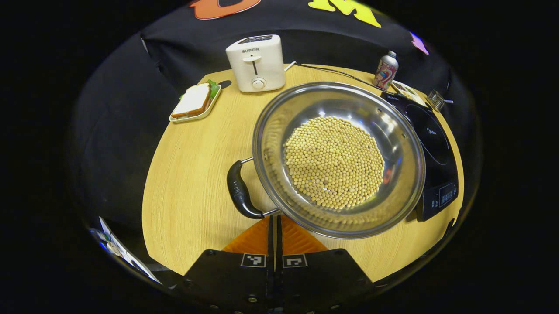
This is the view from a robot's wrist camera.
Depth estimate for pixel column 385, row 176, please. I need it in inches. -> 7.6 inches
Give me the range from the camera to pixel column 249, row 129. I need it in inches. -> 10.5 inches
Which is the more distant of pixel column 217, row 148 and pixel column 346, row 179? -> pixel column 217, row 148
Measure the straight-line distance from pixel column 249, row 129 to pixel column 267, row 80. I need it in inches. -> 5.8 inches
